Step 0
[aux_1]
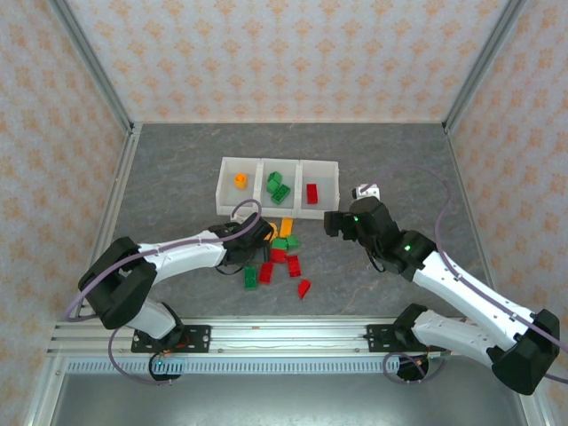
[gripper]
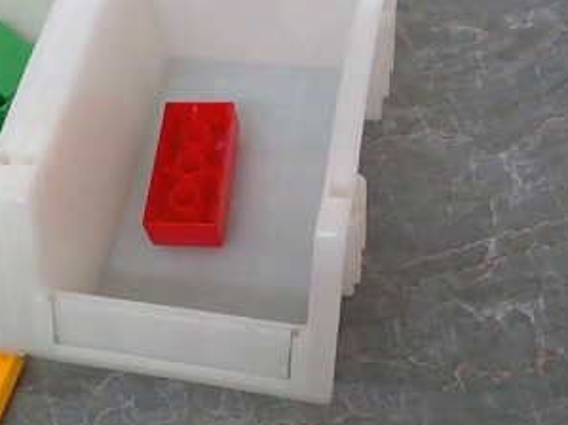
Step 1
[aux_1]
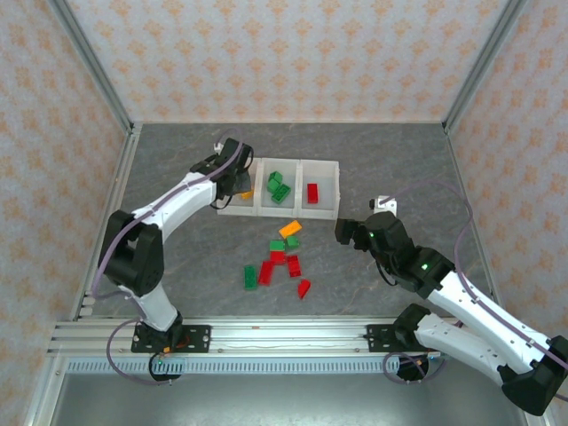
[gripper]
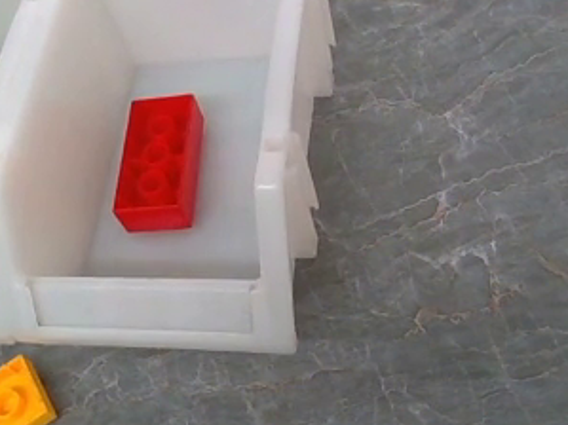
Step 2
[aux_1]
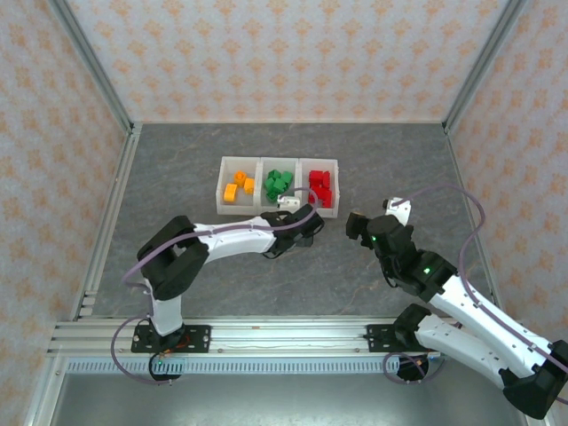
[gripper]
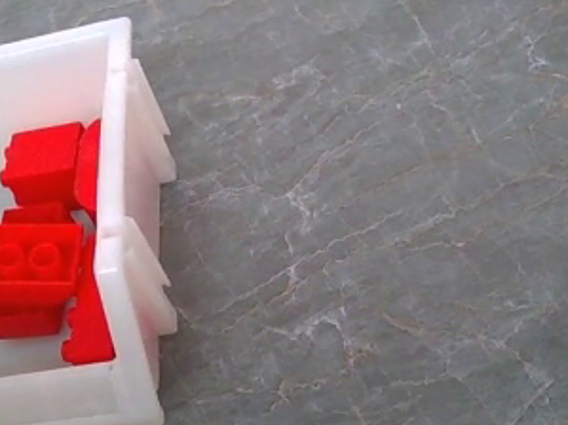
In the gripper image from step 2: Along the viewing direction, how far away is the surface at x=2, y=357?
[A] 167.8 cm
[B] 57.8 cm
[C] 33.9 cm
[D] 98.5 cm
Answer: [C]
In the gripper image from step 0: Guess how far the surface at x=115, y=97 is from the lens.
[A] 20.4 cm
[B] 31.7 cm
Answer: [B]
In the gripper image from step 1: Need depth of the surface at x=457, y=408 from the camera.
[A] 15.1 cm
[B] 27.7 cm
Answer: [B]
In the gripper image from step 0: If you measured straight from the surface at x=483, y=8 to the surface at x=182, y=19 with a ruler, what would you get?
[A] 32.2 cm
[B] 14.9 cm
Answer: [B]
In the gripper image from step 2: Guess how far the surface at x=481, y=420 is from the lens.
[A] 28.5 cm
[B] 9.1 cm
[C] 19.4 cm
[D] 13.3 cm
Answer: [A]
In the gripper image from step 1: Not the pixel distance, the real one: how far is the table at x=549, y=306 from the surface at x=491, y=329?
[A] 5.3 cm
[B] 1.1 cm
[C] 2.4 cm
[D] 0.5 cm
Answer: [C]
